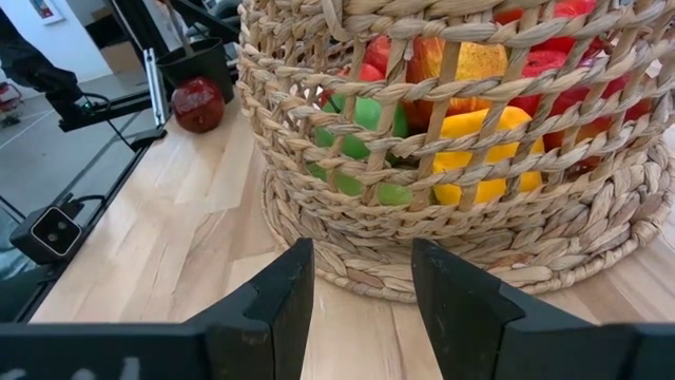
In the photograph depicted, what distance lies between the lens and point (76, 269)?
368 millimetres

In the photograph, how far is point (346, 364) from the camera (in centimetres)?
21.9

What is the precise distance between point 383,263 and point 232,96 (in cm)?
52.4

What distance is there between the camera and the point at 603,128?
0.531 ft

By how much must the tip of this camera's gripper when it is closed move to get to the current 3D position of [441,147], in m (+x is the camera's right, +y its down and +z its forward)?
(0.035, -0.038, 0.042)

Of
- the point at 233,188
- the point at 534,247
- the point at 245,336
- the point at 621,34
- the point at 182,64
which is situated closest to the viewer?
the point at 245,336

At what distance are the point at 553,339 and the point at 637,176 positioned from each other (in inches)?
11.54

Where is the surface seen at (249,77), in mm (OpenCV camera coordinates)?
(-58, -76, 225)

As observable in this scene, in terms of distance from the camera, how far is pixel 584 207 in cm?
25.1

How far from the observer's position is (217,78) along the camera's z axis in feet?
2.015

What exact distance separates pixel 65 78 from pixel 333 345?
2.605 ft

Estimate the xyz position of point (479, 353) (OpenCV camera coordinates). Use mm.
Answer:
(28, 31, 66)

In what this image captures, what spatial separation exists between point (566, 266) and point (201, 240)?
0.319 metres

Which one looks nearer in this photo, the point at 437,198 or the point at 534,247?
the point at 437,198

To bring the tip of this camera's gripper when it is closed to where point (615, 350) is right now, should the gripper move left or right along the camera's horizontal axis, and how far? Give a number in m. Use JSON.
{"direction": "right", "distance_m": 0.021}

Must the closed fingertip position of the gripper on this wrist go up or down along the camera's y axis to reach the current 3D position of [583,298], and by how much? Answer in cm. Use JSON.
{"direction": "down", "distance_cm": 4.9}

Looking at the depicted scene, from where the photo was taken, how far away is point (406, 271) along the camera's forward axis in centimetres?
24.9

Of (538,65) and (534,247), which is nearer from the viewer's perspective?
(538,65)

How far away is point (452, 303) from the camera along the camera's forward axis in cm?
7.7

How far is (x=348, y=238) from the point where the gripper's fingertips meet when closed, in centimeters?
17.7

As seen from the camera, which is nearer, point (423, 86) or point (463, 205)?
point (423, 86)

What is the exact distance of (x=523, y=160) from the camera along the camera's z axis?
15.8cm

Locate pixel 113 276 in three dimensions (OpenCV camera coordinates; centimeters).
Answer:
(-22.8, 8.4, 34.4)

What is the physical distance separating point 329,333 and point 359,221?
0.086m

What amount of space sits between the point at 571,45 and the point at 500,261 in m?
0.152

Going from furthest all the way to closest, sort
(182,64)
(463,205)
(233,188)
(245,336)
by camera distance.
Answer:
1. (182,64)
2. (233,188)
3. (463,205)
4. (245,336)

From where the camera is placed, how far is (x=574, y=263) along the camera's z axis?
0.740ft
